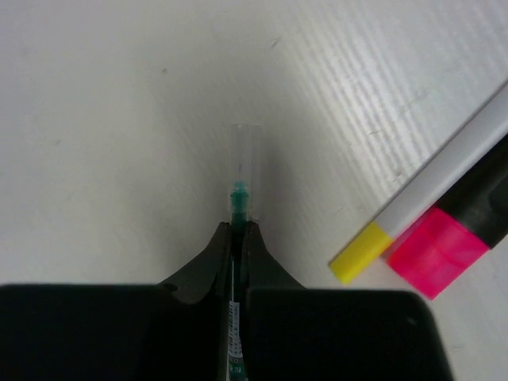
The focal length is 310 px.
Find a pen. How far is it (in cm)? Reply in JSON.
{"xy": [486, 128], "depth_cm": 12.4}
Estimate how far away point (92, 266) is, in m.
0.176
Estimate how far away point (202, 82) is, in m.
0.144
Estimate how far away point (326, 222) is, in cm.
14.8
